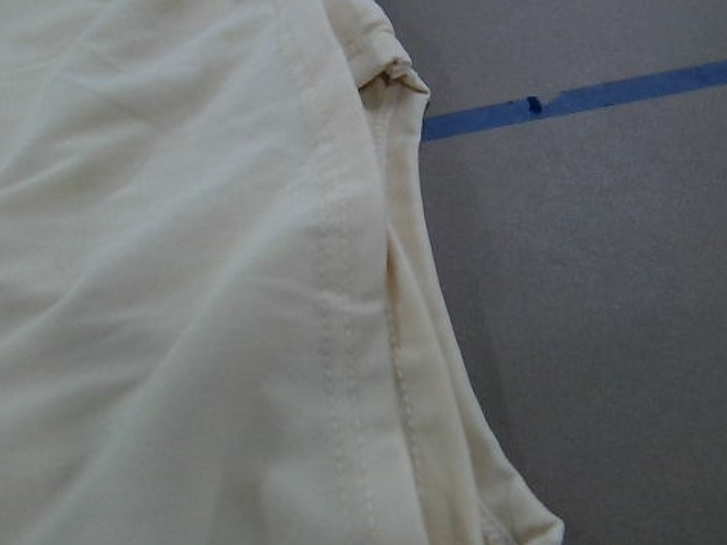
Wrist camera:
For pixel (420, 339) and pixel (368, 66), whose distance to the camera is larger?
pixel (368, 66)

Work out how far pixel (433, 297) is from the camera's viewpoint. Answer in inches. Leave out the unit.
8.0

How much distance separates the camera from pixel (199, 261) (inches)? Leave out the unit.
8.1

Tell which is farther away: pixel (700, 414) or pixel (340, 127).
pixel (340, 127)

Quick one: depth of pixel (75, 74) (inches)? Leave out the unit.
9.9

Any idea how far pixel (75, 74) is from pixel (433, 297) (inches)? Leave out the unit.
5.9

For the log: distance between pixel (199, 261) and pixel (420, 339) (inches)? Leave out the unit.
2.7

